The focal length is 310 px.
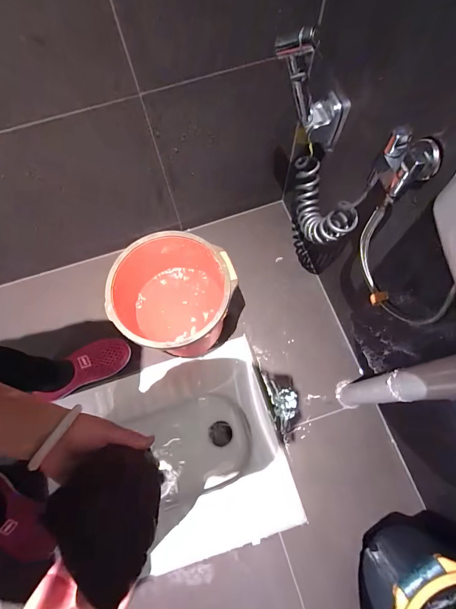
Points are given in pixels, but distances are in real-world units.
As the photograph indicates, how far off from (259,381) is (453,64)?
2.209ft

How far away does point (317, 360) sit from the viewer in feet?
2.519

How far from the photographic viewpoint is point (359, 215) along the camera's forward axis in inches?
21.23

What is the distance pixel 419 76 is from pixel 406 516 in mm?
810

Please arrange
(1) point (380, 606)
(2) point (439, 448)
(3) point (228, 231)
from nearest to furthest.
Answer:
(1) point (380, 606) → (2) point (439, 448) → (3) point (228, 231)

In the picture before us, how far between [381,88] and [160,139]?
1.319ft

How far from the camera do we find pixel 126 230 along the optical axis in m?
0.805

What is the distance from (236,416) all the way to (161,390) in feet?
0.794

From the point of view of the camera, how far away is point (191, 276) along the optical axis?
0.729 meters

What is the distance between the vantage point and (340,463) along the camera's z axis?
69.2cm

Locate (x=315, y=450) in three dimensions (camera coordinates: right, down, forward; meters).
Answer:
(0.203, 0.338, 0.714)

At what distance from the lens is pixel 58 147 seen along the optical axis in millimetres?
561

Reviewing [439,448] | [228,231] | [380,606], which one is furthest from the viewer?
[228,231]

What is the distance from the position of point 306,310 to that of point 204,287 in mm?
288

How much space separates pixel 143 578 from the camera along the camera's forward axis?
2.141ft

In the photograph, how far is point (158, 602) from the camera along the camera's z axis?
80.9cm

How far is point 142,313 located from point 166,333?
0.071m

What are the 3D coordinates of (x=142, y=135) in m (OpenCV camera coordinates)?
(-0.165, -0.324, 0.596)

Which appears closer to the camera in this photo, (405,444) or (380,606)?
(380,606)

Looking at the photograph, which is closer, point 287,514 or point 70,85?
point 70,85

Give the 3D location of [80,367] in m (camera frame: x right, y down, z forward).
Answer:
(-0.346, 0.147, 0.722)

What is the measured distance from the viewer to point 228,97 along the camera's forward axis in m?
0.581

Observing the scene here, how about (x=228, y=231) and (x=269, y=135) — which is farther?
(x=228, y=231)
